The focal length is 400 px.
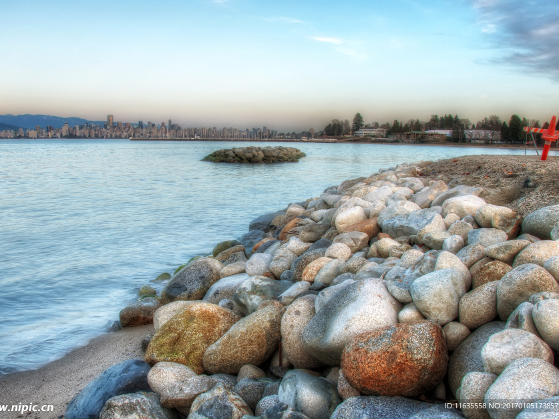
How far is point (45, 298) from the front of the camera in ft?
19.7

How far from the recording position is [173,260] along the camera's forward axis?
8273 mm

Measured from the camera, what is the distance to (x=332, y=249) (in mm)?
5040

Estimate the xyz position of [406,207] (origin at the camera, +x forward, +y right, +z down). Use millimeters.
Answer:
(6101, 1883, -24)

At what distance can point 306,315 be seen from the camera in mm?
3616

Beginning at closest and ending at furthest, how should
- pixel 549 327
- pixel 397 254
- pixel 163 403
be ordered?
pixel 549 327
pixel 163 403
pixel 397 254

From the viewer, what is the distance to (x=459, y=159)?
13.3m

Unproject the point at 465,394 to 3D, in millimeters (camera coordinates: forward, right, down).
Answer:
(2251, 1012, 1012)

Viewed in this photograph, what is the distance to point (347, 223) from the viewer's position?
6.47 metres

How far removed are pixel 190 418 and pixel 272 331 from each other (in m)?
1.16

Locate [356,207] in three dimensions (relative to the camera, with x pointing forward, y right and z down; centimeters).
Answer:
(672, 126, -3)

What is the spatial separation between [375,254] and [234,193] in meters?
14.3

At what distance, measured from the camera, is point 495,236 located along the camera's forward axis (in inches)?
163

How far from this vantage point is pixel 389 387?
2.50 m

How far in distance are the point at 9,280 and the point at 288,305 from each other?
217 inches

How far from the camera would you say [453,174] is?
10055 millimetres

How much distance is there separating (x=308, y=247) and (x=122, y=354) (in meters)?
2.96

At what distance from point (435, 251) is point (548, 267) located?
3.04 ft

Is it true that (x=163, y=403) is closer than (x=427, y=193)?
Yes

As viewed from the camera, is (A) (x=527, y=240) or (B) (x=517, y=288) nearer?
(B) (x=517, y=288)

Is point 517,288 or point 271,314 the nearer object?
point 517,288

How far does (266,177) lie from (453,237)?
2285cm

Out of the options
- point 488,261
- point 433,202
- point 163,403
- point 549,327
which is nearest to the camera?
point 549,327
